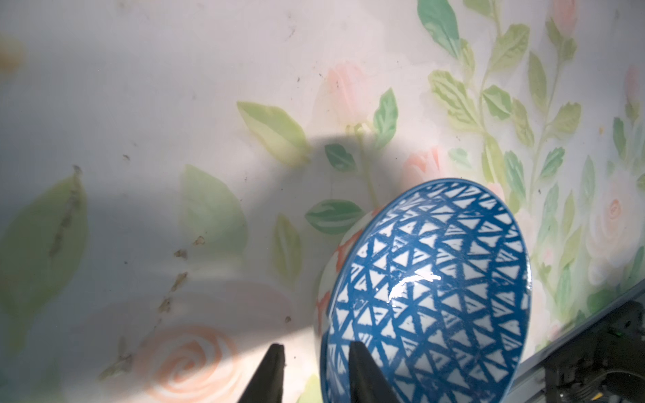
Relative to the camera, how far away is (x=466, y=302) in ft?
0.472

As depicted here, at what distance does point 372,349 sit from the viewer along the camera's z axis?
13.6 centimetres

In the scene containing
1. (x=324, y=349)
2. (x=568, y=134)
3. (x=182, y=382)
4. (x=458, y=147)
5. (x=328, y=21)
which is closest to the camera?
(x=324, y=349)

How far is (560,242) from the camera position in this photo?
23.7 cm

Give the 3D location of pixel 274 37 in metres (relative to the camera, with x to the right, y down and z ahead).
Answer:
(-0.025, -0.078, 0.121)

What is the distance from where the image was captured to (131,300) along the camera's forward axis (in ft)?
0.323

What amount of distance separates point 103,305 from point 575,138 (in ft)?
1.278

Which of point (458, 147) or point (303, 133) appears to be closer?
point (303, 133)

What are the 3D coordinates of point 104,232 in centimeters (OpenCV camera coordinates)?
(-9.4, 1.3, 9.5)

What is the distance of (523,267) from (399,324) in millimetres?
78

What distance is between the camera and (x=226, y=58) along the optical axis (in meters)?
0.113

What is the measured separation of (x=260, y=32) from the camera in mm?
119

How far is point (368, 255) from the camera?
0.446ft

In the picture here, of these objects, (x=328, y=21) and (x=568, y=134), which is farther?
(x=568, y=134)

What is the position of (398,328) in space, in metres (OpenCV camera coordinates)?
(0.048, 0.077, 0.143)

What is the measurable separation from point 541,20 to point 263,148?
0.263 meters

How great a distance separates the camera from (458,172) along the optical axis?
17.7 cm

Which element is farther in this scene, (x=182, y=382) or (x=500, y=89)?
(x=500, y=89)

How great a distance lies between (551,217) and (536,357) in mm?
134

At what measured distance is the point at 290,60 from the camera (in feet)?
0.410

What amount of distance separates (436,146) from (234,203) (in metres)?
0.142

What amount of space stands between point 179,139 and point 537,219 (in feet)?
0.966

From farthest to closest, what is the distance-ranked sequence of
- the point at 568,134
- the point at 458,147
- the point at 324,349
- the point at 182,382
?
the point at 568,134 > the point at 458,147 > the point at 182,382 > the point at 324,349
